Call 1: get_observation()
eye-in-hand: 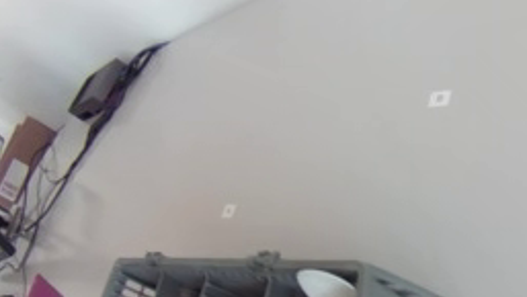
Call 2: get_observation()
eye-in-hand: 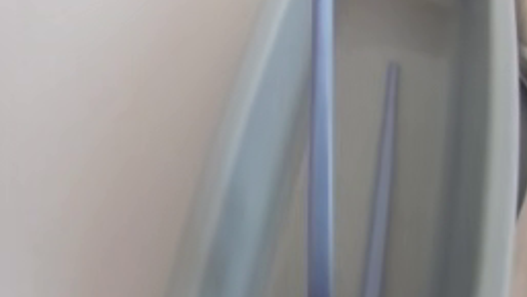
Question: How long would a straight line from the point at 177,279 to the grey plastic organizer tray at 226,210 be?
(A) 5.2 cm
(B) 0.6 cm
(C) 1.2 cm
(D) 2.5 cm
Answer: (D) 2.5 cm

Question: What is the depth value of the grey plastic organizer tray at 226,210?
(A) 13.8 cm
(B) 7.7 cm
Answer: (A) 13.8 cm

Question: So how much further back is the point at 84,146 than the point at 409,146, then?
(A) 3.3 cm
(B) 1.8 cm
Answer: (A) 3.3 cm

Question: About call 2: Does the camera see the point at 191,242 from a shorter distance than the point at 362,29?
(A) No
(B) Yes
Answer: (B) Yes

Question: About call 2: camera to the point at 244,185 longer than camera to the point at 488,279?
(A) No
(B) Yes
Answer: (B) Yes

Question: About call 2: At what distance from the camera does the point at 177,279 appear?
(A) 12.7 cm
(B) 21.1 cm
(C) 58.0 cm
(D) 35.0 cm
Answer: (A) 12.7 cm

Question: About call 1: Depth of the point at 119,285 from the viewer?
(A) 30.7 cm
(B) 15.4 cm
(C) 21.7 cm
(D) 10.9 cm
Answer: (A) 30.7 cm

